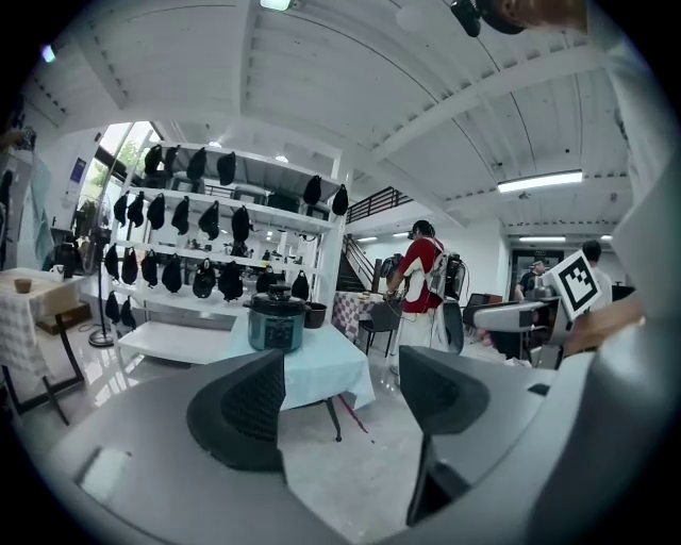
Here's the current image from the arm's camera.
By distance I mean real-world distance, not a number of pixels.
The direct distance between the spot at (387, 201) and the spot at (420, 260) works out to 4.1 m.
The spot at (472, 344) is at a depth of 2.5 m.
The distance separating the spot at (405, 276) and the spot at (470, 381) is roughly 1.5 m.
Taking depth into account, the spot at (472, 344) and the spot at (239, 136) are 6.1 m apart.
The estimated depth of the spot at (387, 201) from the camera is 4.8 m.
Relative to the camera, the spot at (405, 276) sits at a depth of 1.4 m.
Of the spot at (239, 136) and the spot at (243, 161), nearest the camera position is the spot at (243, 161).
